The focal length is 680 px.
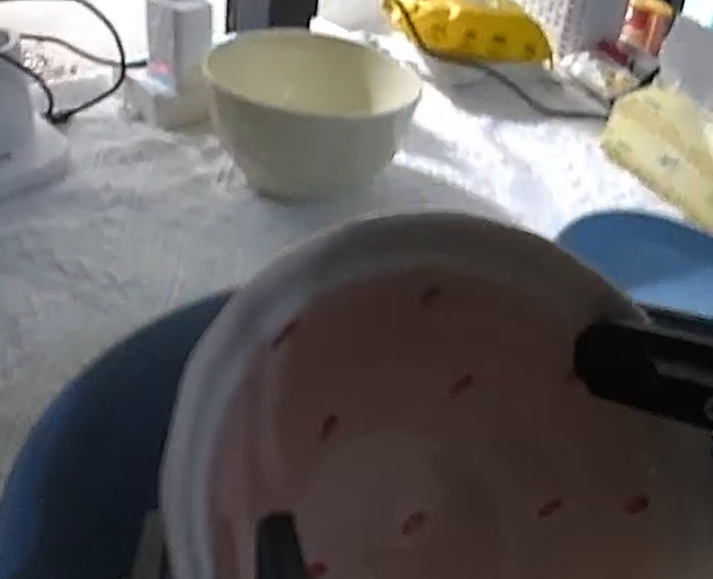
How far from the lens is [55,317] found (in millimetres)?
271

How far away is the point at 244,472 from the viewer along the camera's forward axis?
5.01 inches

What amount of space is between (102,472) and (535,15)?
0.60 metres

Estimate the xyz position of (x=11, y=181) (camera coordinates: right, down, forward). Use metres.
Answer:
(-0.184, -0.063, 0.329)

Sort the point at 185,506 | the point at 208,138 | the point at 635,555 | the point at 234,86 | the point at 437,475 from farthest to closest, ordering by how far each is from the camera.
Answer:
the point at 208,138 → the point at 234,86 → the point at 437,475 → the point at 635,555 → the point at 185,506

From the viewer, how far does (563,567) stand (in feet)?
0.48

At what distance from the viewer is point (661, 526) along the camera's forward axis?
137mm

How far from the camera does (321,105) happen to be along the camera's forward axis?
0.41 meters

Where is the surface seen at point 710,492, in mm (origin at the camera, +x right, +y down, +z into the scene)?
(81, 41, 130)

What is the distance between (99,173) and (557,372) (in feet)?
0.96

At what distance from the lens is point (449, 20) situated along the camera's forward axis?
49.0 centimetres

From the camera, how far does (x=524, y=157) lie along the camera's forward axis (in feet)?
1.49

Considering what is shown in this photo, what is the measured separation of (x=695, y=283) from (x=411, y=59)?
0.935 feet

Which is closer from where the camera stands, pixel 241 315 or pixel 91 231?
pixel 241 315

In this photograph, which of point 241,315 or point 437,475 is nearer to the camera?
point 241,315

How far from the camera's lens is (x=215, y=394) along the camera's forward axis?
114 mm

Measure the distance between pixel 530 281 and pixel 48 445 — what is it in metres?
0.12

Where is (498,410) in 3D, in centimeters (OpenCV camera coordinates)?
(3.6, 2.9, 16.3)

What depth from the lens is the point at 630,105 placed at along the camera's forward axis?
44.5cm

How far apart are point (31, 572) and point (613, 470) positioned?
13.3cm

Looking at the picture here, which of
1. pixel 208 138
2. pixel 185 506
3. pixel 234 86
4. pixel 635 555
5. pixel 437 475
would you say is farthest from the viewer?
pixel 208 138

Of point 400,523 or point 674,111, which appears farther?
point 674,111

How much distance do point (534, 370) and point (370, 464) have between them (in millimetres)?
46
